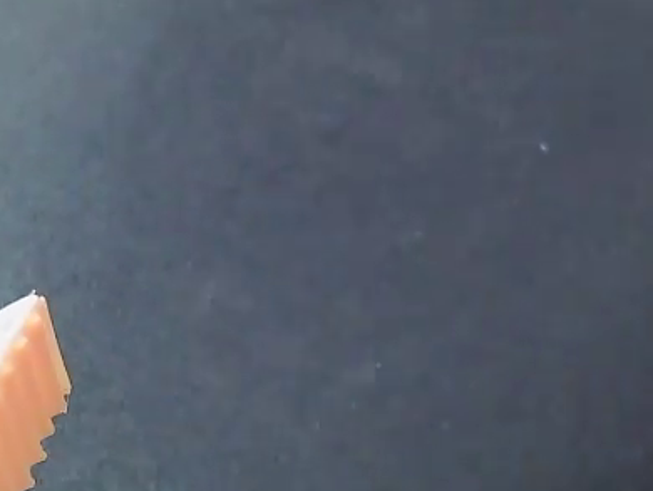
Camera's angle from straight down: 33 degrees
